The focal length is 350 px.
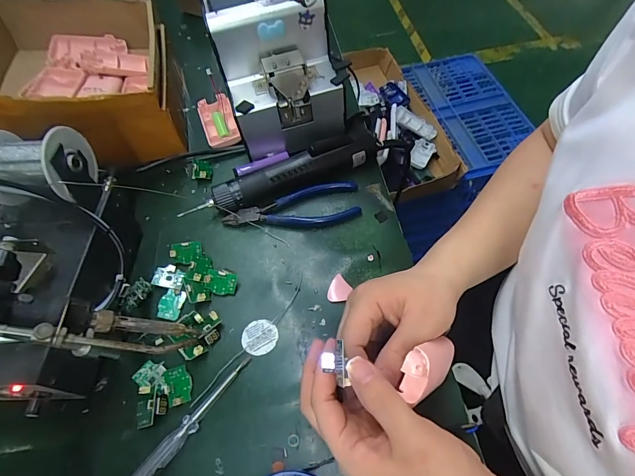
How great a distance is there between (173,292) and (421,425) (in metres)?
0.261

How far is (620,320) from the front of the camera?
0.190 metres

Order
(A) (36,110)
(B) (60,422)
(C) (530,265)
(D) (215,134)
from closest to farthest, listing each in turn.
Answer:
(C) (530,265) < (B) (60,422) < (A) (36,110) < (D) (215,134)

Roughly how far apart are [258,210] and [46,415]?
266 mm

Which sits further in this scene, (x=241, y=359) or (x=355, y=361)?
(x=241, y=359)

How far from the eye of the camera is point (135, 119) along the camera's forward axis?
0.393 meters

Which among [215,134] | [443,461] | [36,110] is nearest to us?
[443,461]

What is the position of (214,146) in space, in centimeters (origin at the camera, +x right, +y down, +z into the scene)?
(-13.2, -11.7, 45.1)

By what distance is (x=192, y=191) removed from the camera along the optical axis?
1.407 ft

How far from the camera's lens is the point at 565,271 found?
22.1 centimetres

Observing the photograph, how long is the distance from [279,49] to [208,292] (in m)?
0.273

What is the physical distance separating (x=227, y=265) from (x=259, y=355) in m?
0.103

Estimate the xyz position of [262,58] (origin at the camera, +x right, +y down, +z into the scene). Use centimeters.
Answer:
(-5.9, -19.1, 37.8)

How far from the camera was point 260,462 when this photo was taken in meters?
0.283

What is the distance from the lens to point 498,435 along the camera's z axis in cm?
30.7

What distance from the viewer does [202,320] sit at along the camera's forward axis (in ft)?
1.096

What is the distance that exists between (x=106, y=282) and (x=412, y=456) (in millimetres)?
309

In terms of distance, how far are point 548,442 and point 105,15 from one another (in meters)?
0.647

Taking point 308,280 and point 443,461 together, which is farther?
point 308,280

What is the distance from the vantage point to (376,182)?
41.9 cm

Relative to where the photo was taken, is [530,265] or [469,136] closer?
[530,265]

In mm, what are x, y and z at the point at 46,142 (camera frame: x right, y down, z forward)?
(-218, -77, 285)

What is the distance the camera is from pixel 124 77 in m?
0.458
